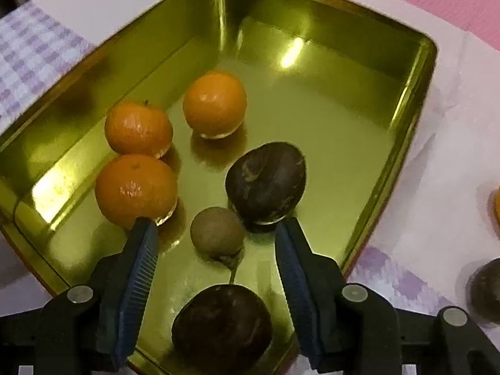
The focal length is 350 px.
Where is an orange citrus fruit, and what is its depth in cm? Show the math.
Pixel: (216, 98)
Edge pixels: (214, 70), (214, 138)
Size in pixels = 138 − 70 = 68 px
True size ≈ 3.8 cm
Distance = focal length × true size ÷ size in pixels = 350 × 3.8 ÷ 68 = 19.6 cm
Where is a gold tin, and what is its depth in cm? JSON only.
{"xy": [336, 78], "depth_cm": 23.2}
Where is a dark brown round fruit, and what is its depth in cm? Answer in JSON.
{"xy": [222, 330], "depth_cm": 11.2}
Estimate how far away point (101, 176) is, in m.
0.164
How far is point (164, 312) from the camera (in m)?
0.152
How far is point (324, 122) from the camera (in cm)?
21.1
